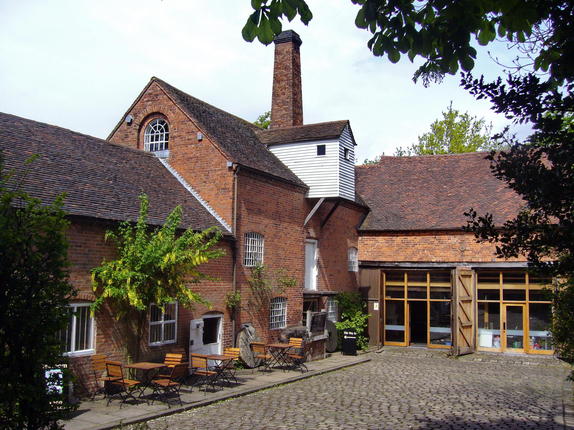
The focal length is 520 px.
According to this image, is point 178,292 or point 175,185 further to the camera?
point 175,185

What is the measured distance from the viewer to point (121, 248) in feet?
37.0

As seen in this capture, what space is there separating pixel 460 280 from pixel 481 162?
22.6 feet

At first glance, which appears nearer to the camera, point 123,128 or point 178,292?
point 178,292

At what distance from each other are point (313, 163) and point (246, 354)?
24.3ft

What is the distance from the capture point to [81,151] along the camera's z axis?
14.0 m

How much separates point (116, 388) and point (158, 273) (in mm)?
2508

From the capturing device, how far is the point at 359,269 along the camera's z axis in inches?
884

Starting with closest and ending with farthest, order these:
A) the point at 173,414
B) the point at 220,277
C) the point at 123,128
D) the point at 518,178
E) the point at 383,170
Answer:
the point at 518,178
the point at 173,414
the point at 220,277
the point at 123,128
the point at 383,170

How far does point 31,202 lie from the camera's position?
5223mm

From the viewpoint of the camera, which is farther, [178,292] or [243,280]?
[243,280]

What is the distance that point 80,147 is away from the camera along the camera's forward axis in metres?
14.2

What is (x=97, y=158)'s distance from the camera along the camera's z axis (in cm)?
1419

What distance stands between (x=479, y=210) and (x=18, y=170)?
657 inches

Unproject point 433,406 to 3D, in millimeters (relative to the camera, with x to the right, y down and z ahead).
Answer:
(3030, 3946, 10719)

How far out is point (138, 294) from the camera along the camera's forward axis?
10867 mm

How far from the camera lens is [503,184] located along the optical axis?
22438mm

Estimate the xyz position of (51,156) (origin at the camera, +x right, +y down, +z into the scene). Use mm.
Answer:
(-5728, -1434, 12625)

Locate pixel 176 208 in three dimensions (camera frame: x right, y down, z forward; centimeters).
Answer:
(-255, -15, 1200)

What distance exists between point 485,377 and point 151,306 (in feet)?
31.5

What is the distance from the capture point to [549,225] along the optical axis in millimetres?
4742

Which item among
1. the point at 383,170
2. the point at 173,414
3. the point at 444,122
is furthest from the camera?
the point at 444,122

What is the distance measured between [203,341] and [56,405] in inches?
374
